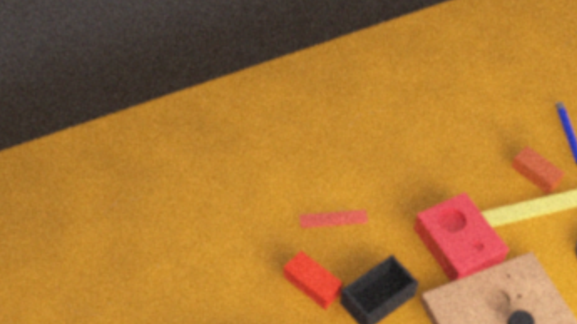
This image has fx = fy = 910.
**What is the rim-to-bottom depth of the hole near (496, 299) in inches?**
0.3

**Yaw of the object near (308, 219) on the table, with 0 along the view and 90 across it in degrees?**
83

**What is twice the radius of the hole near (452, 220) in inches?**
1.4

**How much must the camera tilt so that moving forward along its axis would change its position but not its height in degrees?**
55

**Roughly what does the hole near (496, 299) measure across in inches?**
1.2

